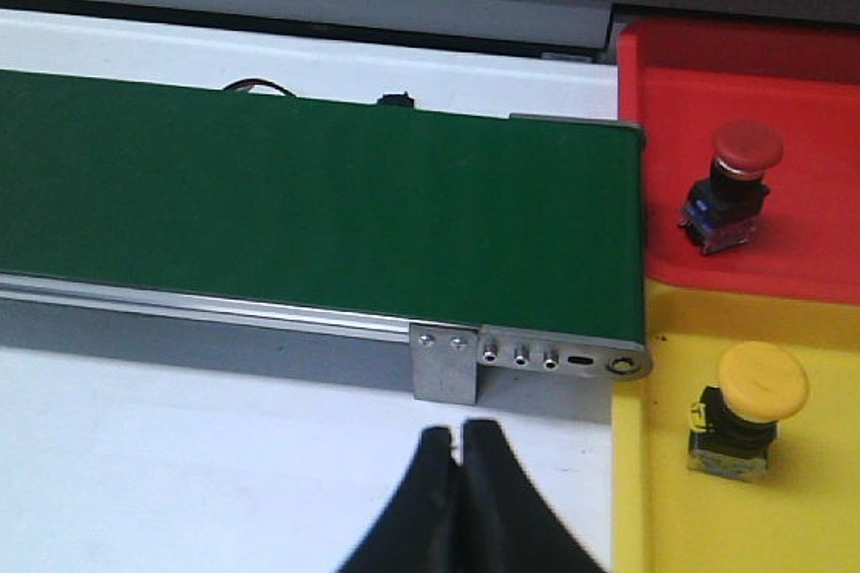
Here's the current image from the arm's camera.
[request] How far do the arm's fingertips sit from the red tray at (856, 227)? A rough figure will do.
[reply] Close to 44 centimetres.
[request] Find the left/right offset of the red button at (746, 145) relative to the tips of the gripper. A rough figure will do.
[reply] 15 centimetres to the right.
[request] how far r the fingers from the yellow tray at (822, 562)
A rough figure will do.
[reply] About 31 centimetres from the yellow tray at (822, 562).
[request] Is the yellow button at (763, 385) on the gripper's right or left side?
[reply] right
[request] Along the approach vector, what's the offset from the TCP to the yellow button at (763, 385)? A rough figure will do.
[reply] Around 19 centimetres to go.
